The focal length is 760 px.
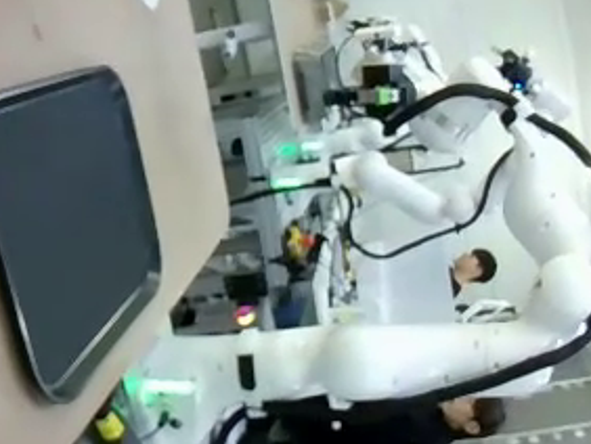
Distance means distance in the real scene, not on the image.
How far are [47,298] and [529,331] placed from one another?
0.732 meters

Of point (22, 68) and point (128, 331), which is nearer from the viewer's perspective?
point (22, 68)

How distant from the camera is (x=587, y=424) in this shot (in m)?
4.503

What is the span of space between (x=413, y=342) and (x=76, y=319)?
21.72 inches

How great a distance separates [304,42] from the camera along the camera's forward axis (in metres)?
2.759

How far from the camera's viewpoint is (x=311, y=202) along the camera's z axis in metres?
2.859

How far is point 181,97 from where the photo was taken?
1081 millimetres

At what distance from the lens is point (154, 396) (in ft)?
3.654

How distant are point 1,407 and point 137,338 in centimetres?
28.6

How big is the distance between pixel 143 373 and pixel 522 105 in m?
0.720

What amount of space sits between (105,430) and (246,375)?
24.9 centimetres

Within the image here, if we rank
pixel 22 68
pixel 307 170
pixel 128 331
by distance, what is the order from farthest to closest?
pixel 307 170
pixel 128 331
pixel 22 68

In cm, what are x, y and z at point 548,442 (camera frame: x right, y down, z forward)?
(158.2, 132.5, 439.6)

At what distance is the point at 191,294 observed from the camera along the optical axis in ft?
8.538

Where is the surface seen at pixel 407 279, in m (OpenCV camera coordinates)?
(0.403, 0.203, 2.709)

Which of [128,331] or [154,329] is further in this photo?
[154,329]

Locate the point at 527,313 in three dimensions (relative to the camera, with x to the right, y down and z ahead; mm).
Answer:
(352, 134, 1115)

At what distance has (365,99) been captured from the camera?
1214mm

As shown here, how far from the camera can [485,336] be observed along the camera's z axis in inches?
42.84

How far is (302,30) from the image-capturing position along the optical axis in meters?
2.755

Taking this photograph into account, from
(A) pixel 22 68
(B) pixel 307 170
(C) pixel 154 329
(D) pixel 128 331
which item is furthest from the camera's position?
(B) pixel 307 170

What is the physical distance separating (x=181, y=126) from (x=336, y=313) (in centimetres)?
173.0
